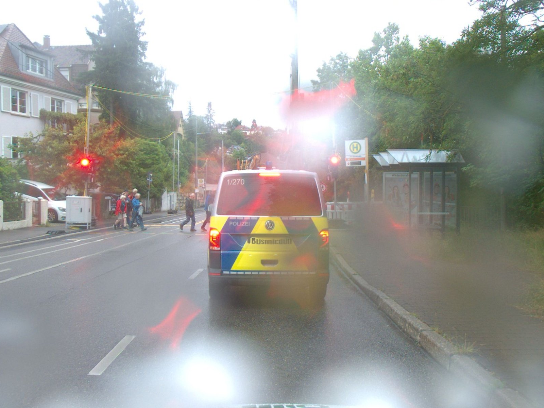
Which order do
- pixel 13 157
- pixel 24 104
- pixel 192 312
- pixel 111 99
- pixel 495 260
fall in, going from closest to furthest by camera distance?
pixel 192 312, pixel 495 260, pixel 13 157, pixel 24 104, pixel 111 99

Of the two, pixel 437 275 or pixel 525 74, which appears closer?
pixel 437 275

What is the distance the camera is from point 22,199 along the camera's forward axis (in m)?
22.6

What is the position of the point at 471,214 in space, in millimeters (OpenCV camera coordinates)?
(8505, 411, 23677)

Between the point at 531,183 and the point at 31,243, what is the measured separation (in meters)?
16.4

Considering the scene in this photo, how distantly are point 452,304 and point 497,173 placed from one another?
1306 centimetres

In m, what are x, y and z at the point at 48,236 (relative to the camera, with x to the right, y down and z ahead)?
(-8.05, 1.11, 19.56)

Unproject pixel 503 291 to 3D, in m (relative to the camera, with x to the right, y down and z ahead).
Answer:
(3.65, 1.32, 8.78)

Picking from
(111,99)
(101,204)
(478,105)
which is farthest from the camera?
(111,99)

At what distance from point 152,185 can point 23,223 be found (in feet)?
72.3

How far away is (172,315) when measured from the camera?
7318mm

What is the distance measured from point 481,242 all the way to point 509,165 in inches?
277

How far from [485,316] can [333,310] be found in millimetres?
2097

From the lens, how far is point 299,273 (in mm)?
7900

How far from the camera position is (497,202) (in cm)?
2160

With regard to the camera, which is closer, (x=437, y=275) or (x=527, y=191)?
(x=437, y=275)

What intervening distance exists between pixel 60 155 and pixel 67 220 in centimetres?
726

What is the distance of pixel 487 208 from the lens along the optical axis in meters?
23.5

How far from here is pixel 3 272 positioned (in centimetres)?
1061

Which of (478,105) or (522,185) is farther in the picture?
(522,185)

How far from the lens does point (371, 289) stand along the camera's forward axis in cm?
898

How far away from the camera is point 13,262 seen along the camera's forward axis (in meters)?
12.3

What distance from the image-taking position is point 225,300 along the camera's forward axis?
26.0 feet
